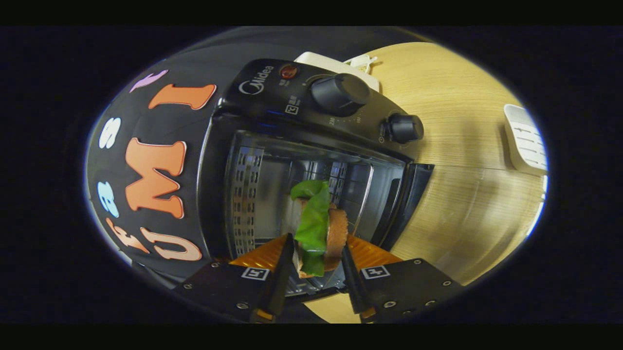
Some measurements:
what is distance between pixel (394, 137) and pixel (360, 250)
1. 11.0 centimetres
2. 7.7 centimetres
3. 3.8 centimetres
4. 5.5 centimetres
1
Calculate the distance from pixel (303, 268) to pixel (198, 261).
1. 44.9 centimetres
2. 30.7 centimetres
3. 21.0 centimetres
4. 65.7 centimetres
4
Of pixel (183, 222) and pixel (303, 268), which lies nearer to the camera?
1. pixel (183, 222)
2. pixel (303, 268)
2
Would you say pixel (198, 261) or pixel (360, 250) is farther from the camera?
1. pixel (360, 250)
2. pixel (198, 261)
2
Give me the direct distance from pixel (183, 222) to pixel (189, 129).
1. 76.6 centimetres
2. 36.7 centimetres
2
